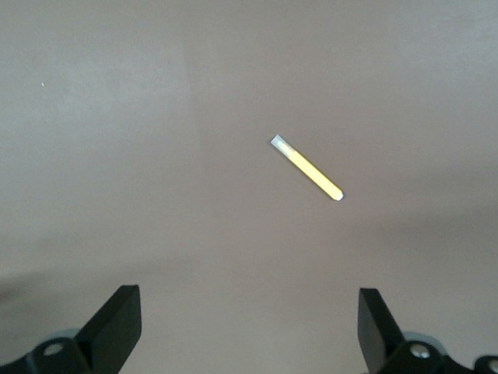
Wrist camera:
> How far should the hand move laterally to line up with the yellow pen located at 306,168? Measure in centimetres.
right by 5.7 centimeters
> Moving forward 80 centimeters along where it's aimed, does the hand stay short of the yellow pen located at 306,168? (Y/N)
N
